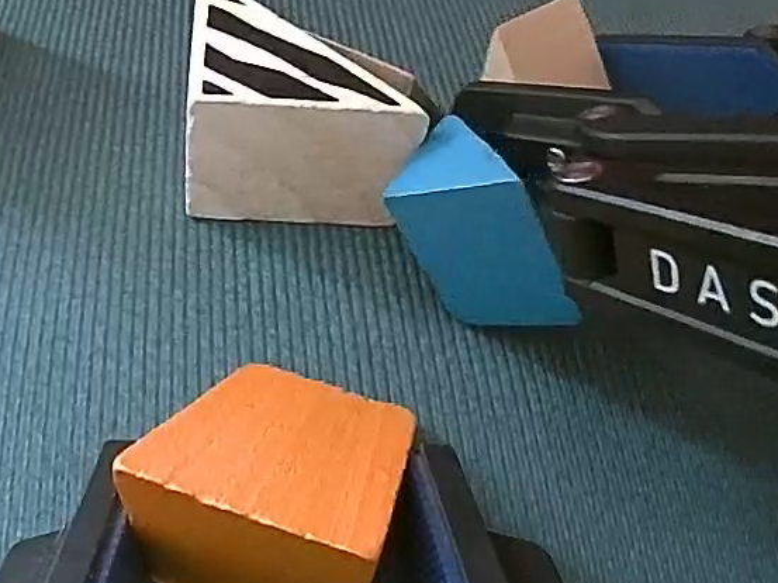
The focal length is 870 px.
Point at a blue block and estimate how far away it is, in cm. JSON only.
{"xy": [466, 221], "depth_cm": 13.9}
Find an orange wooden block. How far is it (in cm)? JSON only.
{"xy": [263, 494], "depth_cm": 9.2}
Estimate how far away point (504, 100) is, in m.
0.16
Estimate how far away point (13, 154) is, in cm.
17.5
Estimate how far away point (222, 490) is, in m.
0.09
